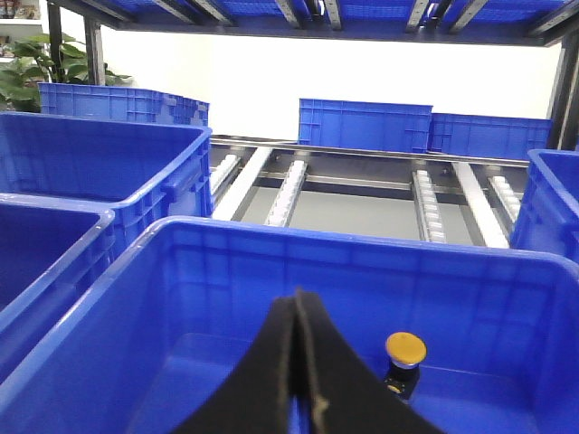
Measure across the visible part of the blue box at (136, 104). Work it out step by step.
Physical span: about 63.0 cm
Edges: (41, 98), (208, 109)
Span in pixels = sqrt((208 - 41)^2 + (109 - 98)^2) = 167 px
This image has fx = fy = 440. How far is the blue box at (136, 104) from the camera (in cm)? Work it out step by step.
Distance = focal length * physical span / span in pixels = 440 * 63.0 / 167 = 166.0 cm
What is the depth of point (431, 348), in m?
0.49
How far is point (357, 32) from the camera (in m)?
1.75
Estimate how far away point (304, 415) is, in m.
0.09
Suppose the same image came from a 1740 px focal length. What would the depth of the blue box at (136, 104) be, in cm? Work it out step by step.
Distance = focal length * physical span / span in pixels = 1740 * 63.0 / 167 = 656.4 cm
